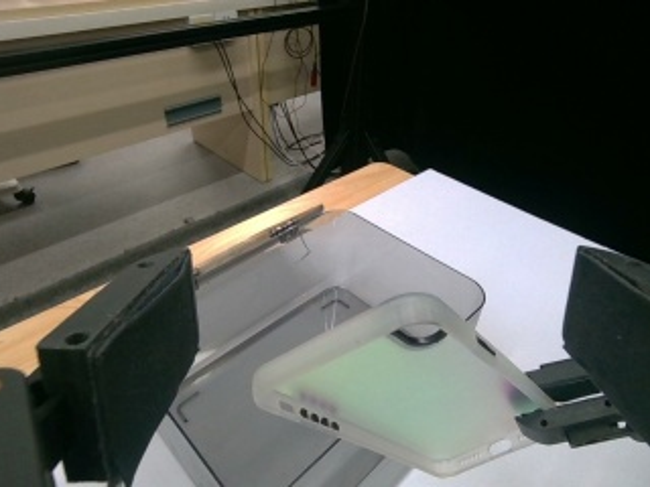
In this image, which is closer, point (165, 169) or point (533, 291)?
point (533, 291)

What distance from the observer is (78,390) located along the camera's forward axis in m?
0.06

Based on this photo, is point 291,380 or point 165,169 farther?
point 165,169

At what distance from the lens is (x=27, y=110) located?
46.11 inches

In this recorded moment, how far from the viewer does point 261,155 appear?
175.8 cm

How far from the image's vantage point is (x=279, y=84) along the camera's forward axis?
168.1cm

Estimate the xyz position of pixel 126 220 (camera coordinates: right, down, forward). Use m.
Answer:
(-0.718, -0.085, 1.613)

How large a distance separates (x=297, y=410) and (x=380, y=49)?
1.34 metres

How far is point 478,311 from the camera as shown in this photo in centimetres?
32.5

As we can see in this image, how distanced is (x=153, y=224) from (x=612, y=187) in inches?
55.33

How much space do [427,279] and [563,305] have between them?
0.18 m

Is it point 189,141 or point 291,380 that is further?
point 189,141

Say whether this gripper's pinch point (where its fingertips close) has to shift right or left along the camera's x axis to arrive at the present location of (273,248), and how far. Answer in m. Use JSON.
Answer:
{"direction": "left", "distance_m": 0.057}

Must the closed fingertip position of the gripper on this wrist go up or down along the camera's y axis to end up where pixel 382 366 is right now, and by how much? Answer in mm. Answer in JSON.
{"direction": "down", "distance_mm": 36}

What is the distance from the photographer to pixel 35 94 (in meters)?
1.17

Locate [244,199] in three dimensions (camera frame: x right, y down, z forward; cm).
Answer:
(-31.2, -17.0, 173.0)

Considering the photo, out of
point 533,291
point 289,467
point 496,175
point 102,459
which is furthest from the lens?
point 496,175

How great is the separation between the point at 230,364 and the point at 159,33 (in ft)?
2.90

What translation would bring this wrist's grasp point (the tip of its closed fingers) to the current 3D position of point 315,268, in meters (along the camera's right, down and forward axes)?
(-0.021, 0.019, 0.345)

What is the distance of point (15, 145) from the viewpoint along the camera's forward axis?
3.909 feet

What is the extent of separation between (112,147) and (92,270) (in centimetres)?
39.4

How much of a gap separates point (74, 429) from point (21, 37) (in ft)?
4.17

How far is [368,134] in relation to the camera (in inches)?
56.47

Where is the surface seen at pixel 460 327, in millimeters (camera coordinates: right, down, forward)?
(44, 27, 141)

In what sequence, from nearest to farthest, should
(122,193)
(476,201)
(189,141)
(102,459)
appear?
1. (102,459)
2. (476,201)
3. (122,193)
4. (189,141)

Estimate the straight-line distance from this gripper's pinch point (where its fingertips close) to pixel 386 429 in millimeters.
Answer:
107

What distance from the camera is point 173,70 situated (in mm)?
1376
